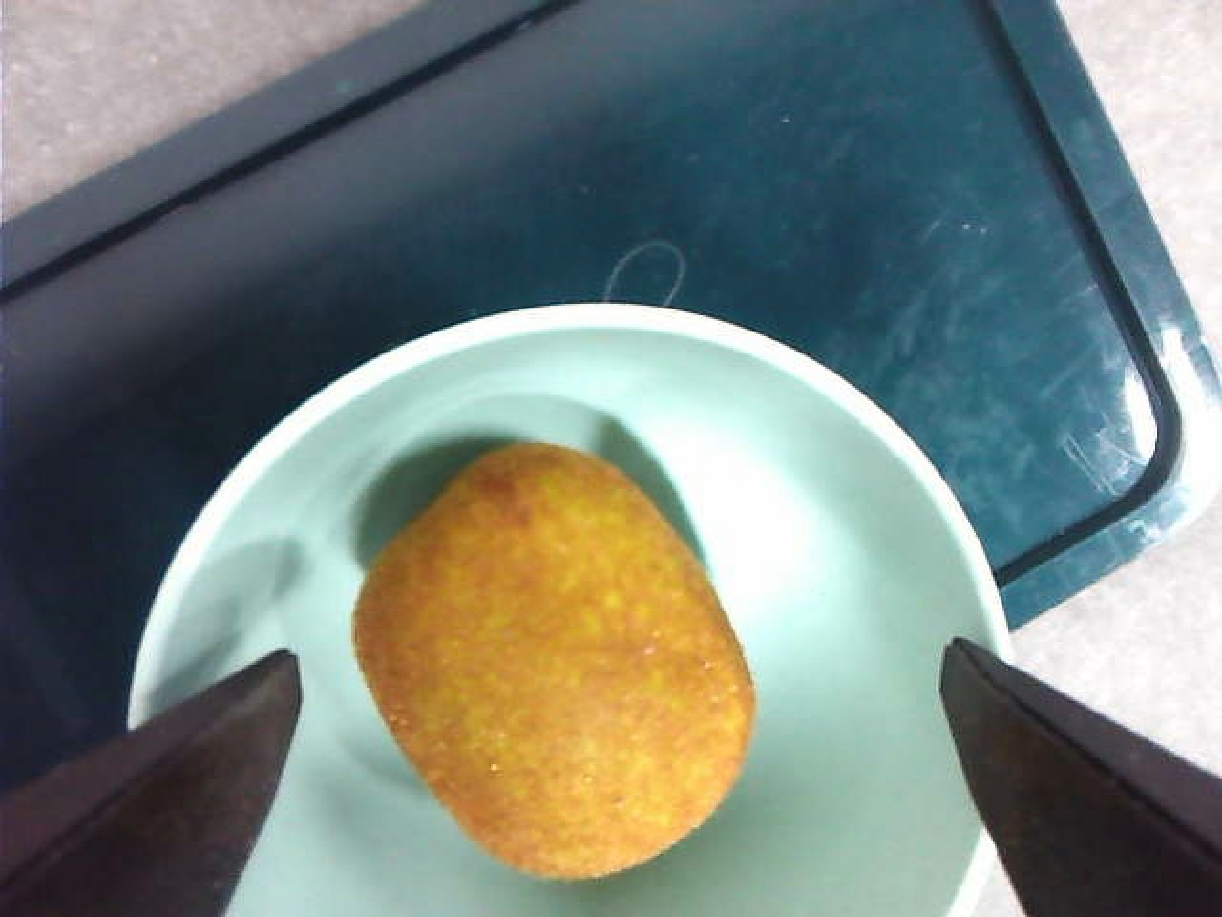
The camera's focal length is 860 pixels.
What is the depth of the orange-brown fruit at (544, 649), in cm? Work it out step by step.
Actual size ~ 6.8 cm
Edge pixels: (435, 503), (684, 834)
Size in pixels = sqrt((684 - 435)**2 + (834 - 503)**2) = 414 px
Depth = focal length * actual size / size in pixels = 860 * 6.8 / 414 = 14.1 cm
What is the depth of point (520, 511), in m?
0.139
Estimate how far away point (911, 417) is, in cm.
18.4
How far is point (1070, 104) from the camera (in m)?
0.181
